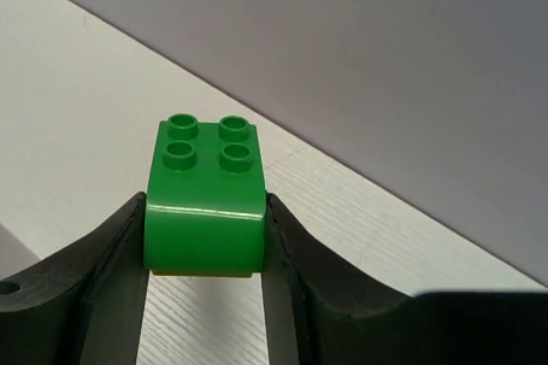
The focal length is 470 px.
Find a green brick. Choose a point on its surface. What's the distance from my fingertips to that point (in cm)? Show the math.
Where the fingertips would meet: pixel (206, 205), depth ≈ 14.9 cm
Green brick: pixel (206, 202), depth ≈ 12.0 cm
Forward = object depth − fingertip depth = 12.0 − 14.9 = -2.9 cm
Right of the fingertips ≈ 0.1 cm
Down from the fingertips ≈ -0.4 cm
Total distance = √(forward² + right² + down²) = √((-2.9)² + 0.1² + (-0.4)²) = 2.9 cm
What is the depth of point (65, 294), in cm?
7.1
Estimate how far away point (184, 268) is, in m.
0.12
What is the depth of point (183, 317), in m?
0.28
